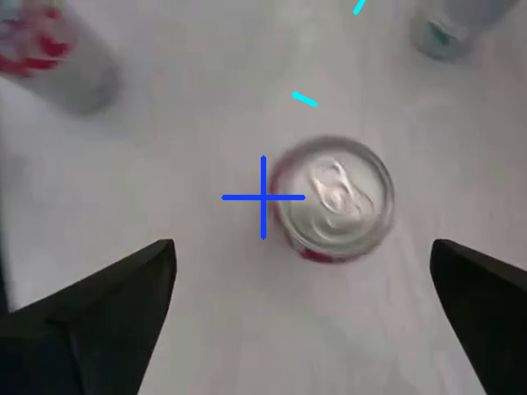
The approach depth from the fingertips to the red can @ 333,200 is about 0.06 m.
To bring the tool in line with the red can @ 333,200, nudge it right.
